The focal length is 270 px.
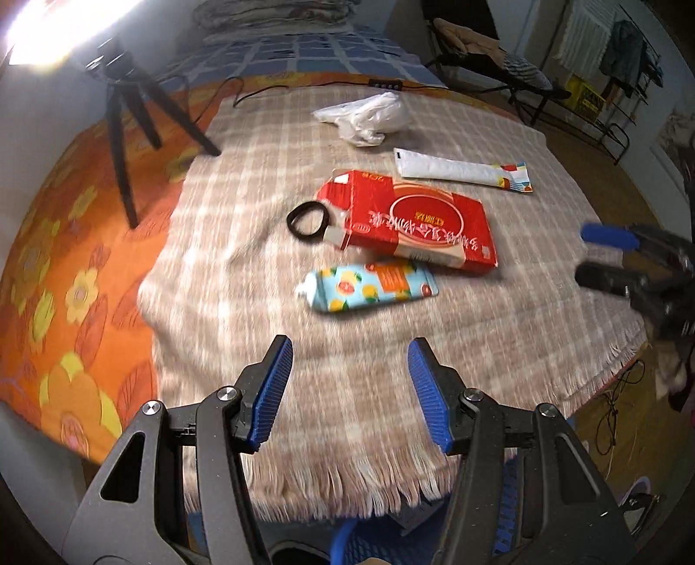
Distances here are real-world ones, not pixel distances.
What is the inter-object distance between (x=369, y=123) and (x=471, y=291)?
0.197 m

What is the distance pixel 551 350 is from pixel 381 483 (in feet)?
0.622

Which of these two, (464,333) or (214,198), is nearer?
(464,333)

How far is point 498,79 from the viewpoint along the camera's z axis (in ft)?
2.443

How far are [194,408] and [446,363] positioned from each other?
16.4 centimetres

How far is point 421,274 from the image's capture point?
0.205 metres

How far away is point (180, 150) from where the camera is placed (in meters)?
0.275

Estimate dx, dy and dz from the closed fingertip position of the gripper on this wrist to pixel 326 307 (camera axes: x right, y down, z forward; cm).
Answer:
(-1.5, -1.3, 4.6)

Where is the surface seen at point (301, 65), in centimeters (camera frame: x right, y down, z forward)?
(-11.9, -52.1, 51.1)

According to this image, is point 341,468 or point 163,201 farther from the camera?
point 163,201

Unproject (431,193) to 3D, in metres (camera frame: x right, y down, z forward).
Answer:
(0.073, -0.071, 0.220)

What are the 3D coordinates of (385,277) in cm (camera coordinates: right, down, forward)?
(2.7, 0.2, 19.6)

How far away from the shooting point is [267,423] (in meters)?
0.073

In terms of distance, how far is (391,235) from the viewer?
18.5 cm

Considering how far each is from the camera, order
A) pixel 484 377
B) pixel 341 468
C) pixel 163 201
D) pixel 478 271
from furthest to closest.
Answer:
pixel 163 201
pixel 478 271
pixel 484 377
pixel 341 468

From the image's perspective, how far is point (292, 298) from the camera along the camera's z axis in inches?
7.37

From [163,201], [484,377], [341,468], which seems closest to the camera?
[341,468]

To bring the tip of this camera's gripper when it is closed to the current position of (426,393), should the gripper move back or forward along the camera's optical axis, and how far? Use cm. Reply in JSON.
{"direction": "back", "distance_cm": 4.3}

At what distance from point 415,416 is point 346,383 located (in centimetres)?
5.3

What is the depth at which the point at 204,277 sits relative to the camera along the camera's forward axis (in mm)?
186

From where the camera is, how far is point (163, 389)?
143 mm

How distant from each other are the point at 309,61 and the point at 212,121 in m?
0.437

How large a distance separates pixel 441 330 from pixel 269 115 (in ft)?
1.093

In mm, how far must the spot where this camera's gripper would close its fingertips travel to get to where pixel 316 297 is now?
53

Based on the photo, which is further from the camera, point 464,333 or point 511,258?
point 511,258

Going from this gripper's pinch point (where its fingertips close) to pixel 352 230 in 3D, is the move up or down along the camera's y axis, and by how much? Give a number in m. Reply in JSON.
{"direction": "up", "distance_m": 0.064}

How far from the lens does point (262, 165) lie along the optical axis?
0.253 m
